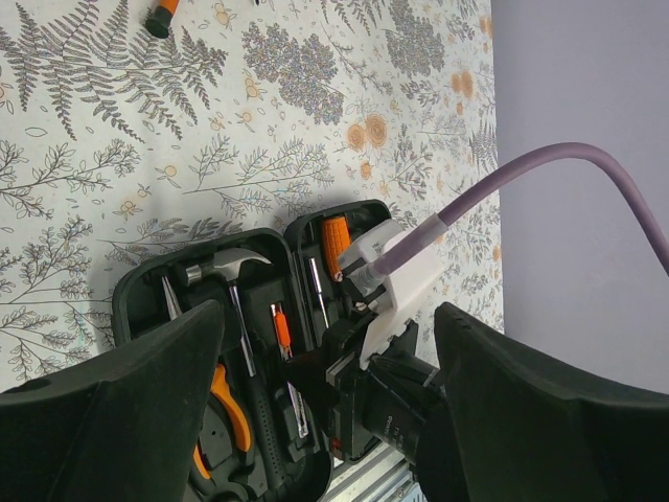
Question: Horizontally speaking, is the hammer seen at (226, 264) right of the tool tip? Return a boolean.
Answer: false

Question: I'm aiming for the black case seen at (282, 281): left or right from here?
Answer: left

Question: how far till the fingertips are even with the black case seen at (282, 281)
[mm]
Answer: 121 millimeters

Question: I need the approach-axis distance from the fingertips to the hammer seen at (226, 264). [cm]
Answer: 11.0 centimeters

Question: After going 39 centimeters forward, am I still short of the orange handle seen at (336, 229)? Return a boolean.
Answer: false

